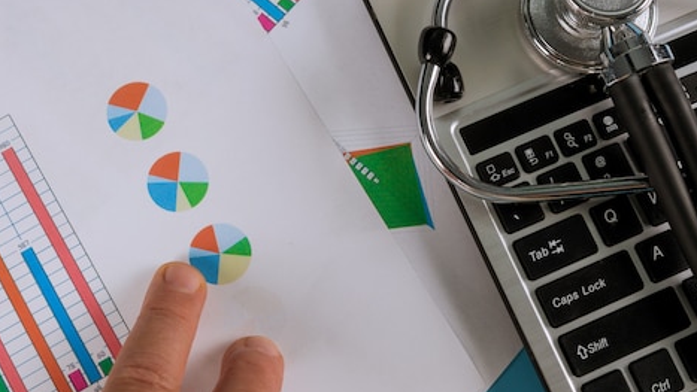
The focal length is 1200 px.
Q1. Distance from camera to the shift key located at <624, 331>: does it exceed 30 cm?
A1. Yes

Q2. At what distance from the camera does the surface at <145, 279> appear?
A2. Approx. 43.3 cm

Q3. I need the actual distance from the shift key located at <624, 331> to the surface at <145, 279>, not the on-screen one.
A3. Approx. 17.0 cm

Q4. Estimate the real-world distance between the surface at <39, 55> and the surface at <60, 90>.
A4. Approx. 1.5 cm

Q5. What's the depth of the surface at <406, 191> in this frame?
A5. Approx. 44.2 cm

